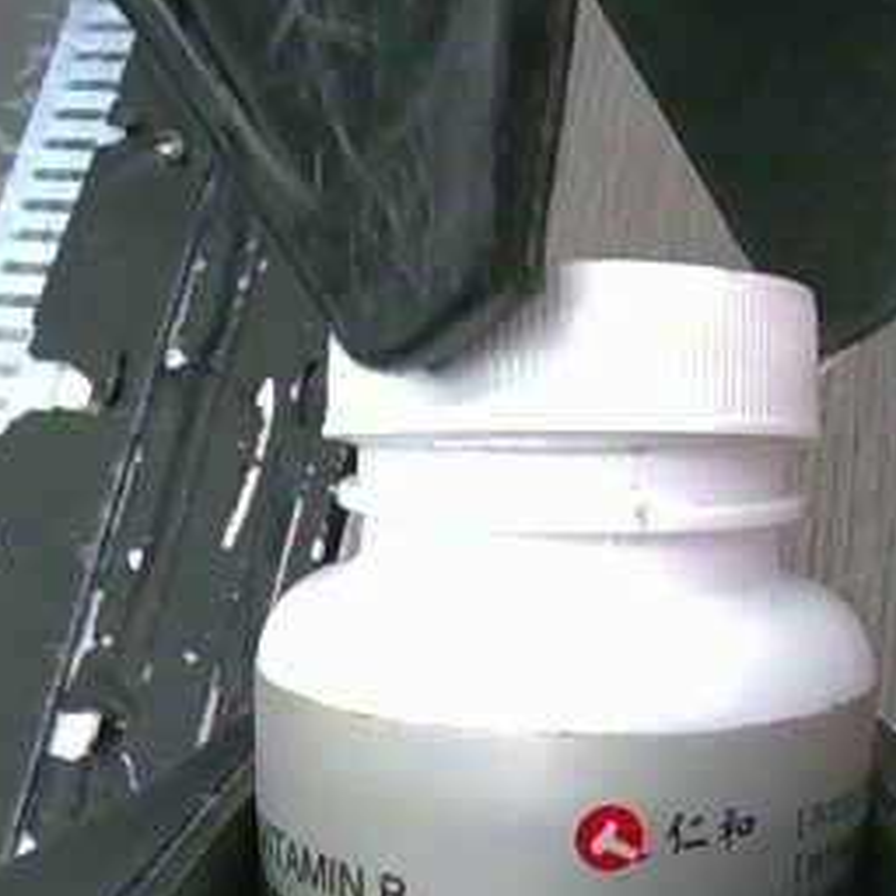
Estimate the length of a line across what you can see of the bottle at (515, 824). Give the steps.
Actual size ~ 4.5 cm
Opposite edges: (260, 824), (862, 824)
Size in pixels = 862 - 260 = 602 px
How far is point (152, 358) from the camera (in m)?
0.381
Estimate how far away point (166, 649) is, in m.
0.352
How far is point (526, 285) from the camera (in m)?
0.086
